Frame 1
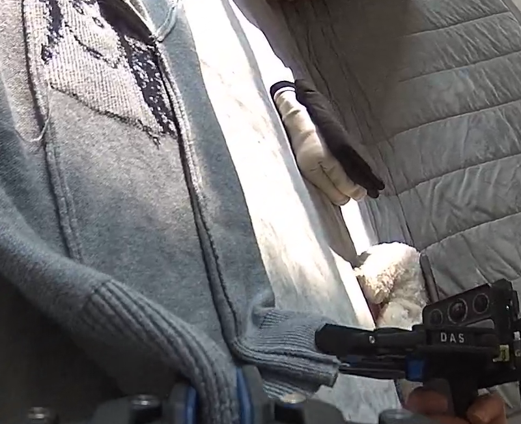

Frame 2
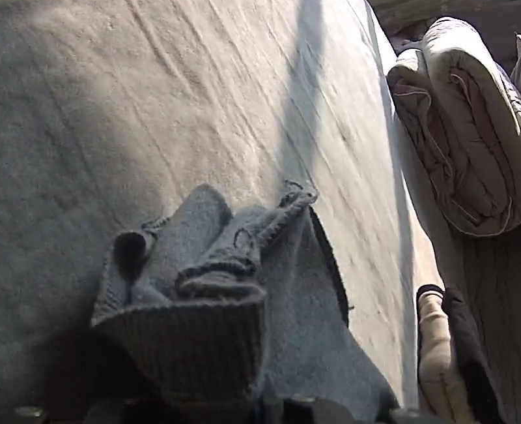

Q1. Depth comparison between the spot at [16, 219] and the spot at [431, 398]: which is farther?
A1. The spot at [431, 398]

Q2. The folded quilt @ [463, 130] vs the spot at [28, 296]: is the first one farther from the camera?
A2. Yes

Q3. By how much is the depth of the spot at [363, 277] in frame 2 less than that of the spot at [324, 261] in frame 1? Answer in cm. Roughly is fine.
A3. 14 cm

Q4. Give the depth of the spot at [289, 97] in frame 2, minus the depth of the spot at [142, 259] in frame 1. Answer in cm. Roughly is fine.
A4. 20 cm

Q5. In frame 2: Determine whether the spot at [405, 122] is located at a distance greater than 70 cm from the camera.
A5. Yes

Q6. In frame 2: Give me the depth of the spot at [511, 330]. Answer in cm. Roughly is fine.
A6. ~99 cm

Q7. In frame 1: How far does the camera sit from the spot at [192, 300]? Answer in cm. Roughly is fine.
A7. ~29 cm

